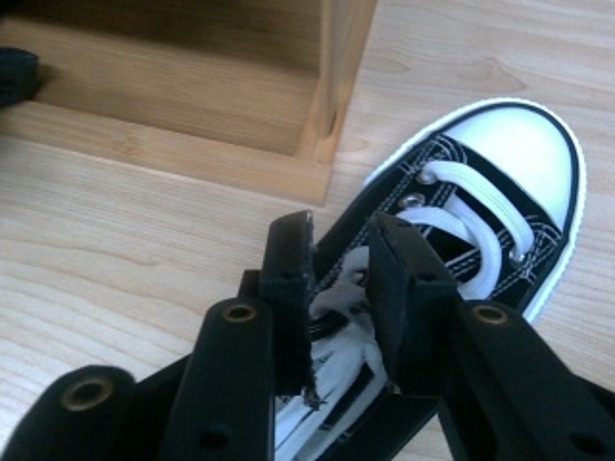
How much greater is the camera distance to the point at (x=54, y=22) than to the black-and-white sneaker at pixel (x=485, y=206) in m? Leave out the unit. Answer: 0.109
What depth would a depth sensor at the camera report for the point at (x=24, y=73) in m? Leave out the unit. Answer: 0.222
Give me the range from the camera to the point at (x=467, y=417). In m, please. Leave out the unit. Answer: 0.067
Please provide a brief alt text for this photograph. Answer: Black-and-white sneaker on a wood-grain surface
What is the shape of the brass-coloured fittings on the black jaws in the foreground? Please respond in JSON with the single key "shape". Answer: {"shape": "round"}
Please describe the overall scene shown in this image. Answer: A black sneaker with white laces and a white toe cap rests on a pale wood-grain surface, with the black jaws of a gripper positioned over its laces. A light wooden structure resembling an open box or shelf is at the upper left, and part of a black object is visible at the left edge.
